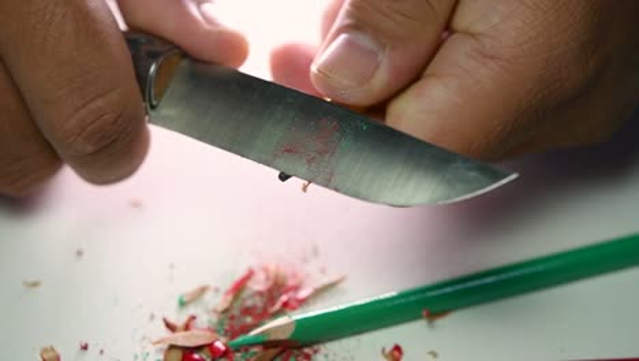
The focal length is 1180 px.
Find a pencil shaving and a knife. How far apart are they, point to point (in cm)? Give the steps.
Pencil shaving: pixel (189, 338), depth ~ 28.2 cm
Knife: pixel (301, 133), depth ~ 26.4 cm
Gap in the image plane ~ 5.5 cm
Depth gap = 28.2 - 26.4 = 1.8 cm
Distance = sqrt(gap in the image plane**2 + depth gap**2) = sqrt(5.5**2 + 1.8**2) = 5.8 cm
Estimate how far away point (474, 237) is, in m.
0.309
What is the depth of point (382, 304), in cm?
28.7
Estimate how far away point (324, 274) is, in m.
0.302
